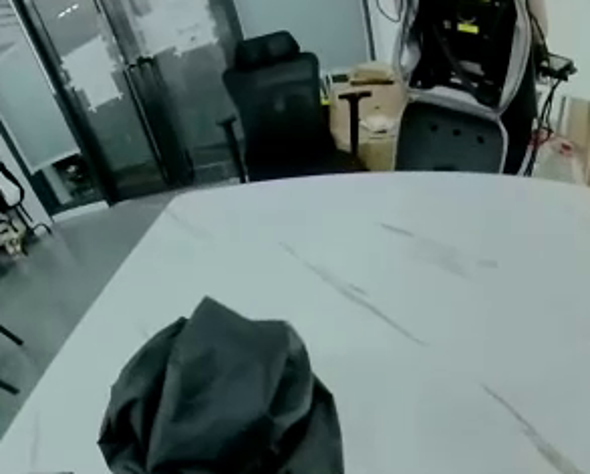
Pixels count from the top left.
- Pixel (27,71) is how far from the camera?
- about 215.3 centimeters
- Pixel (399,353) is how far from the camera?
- about 22.6 centimeters
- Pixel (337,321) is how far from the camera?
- about 25.6 centimeters
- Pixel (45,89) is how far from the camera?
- about 226.9 centimeters
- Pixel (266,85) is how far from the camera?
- about 173.9 centimeters
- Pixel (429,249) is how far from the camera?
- about 32.8 centimeters
